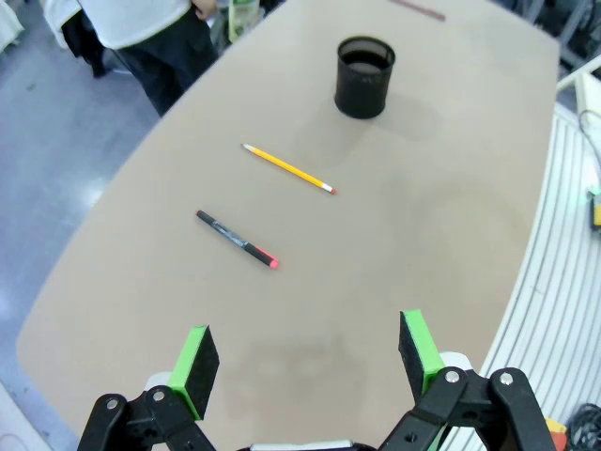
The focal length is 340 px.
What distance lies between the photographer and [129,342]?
1.317ft

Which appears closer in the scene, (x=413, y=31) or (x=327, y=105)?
(x=327, y=105)

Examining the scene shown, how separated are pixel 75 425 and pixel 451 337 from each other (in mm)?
538

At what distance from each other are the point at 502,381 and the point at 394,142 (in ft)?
1.47

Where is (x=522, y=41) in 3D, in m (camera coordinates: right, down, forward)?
(0.505, -0.437, 0.576)

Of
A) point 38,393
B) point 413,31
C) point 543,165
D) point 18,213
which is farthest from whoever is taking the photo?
point 18,213

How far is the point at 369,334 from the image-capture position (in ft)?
1.31

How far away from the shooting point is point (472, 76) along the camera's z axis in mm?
532

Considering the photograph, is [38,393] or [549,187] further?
[38,393]

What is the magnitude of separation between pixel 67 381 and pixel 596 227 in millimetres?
1027

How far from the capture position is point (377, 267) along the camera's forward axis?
426 millimetres

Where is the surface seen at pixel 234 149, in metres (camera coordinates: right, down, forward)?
(-0.102, -0.123, 0.492)

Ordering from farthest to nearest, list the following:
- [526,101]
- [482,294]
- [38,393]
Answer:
[38,393] > [526,101] > [482,294]

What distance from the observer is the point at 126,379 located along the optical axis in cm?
38.4

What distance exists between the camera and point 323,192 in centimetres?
46.4

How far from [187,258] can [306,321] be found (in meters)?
0.18

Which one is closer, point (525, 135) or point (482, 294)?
point (482, 294)

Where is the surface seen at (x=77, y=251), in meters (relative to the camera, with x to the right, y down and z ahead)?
(-0.349, 0.029, 0.448)

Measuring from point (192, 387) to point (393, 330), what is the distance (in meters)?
0.33

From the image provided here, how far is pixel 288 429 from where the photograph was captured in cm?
36.1

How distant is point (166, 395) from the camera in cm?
9.3

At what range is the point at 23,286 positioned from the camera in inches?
54.96

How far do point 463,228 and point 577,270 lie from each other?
36.9 cm
